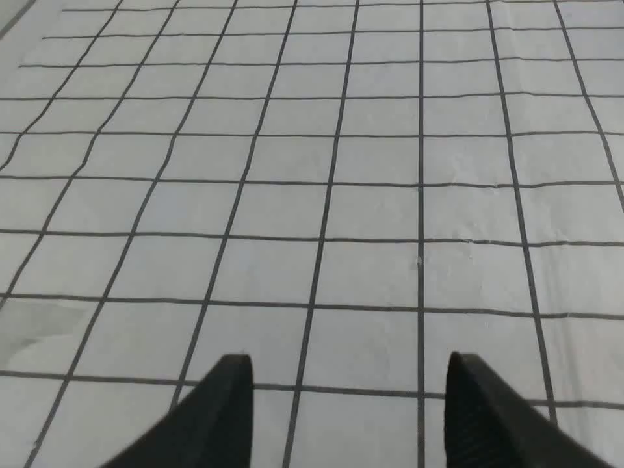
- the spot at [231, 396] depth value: 0.10 m
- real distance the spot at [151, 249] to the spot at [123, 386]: 0.07 m
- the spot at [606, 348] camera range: 0.23 m
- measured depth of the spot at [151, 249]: 0.28 m
